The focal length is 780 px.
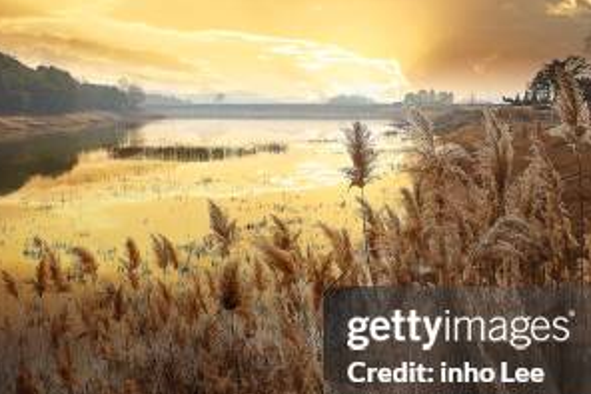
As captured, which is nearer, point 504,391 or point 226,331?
point 504,391

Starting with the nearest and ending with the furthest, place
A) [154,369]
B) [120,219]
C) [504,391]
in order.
[504,391] < [154,369] < [120,219]

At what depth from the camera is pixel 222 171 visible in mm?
56388

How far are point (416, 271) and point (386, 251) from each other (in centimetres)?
40

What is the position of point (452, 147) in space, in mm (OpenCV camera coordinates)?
(1277, -408, 6632)

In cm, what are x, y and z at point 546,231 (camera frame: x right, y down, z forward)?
(200, 28, 655)

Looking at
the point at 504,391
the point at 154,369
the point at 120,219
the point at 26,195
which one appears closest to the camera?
the point at 504,391

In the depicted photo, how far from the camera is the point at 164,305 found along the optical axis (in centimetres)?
1396

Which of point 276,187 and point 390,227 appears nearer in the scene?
point 390,227

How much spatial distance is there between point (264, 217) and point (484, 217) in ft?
83.3

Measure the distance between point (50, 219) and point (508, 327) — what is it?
29726 mm

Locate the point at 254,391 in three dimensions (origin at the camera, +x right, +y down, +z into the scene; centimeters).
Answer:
(-47, 220, 885)

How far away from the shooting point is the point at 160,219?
32.4 metres

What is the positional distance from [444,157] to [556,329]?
1654 mm

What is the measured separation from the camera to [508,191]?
6.53m

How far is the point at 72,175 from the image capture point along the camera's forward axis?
54299 millimetres

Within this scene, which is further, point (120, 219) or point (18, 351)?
point (120, 219)

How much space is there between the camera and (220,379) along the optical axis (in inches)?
285

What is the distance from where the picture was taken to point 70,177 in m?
52.8

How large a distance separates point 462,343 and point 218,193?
121 feet

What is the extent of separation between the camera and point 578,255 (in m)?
8.18

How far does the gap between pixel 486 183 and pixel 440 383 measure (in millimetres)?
1624

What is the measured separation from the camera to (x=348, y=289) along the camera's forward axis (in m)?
6.62
